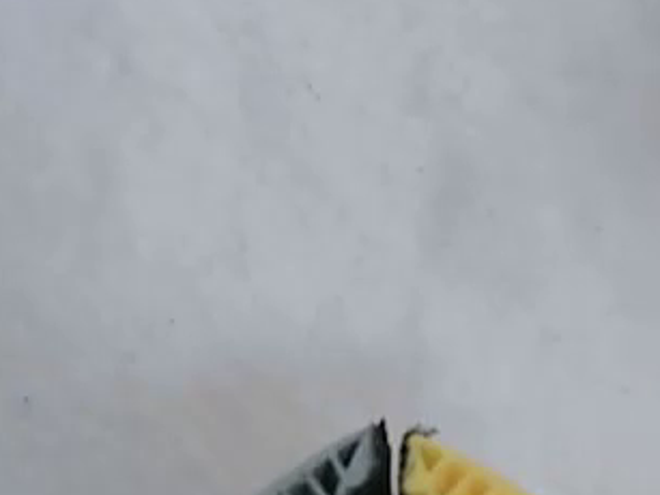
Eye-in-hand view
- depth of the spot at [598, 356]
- 15.2 centimeters
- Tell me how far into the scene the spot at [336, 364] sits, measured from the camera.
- 16.1 centimeters
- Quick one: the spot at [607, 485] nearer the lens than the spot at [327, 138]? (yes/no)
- Yes
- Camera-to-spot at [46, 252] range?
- 17.8 centimeters
